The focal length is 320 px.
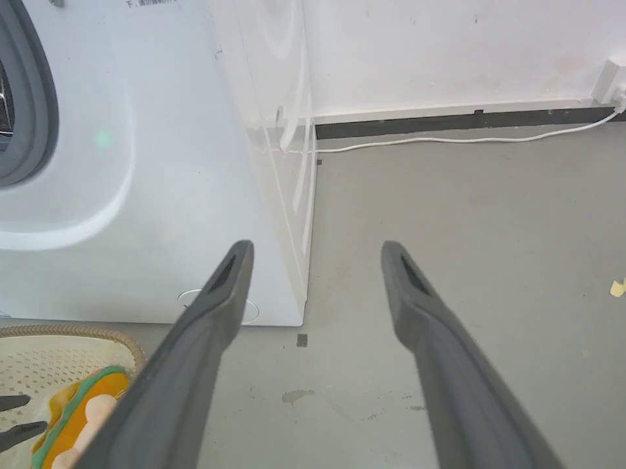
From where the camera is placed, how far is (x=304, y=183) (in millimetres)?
554

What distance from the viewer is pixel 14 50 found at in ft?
0.68

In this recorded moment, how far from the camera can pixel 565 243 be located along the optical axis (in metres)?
0.56

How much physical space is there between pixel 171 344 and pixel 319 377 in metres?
0.44

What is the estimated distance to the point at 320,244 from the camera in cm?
62.4

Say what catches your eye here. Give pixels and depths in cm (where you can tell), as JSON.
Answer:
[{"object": "white wall", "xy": [447, 45], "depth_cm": 64.5}, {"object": "black skirting", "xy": [480, 118], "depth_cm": 75.1}, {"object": "white cable", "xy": [447, 138]}]

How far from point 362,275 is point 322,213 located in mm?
172

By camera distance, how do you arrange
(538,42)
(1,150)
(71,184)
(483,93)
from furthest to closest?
(483,93), (538,42), (1,150), (71,184)

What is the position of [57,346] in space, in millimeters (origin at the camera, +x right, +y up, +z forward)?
(-338, -148, 408)

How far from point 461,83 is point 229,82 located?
0.67 metres

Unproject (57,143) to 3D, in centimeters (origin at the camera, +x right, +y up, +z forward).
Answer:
(-22.7, 8.1, 27.2)

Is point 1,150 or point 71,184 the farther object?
point 1,150

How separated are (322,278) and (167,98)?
1.371 feet

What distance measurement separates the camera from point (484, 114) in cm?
74.0

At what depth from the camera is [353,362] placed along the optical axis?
1.562 ft

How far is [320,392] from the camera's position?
0.46 metres

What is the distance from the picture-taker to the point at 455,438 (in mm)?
60

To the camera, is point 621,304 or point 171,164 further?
point 621,304
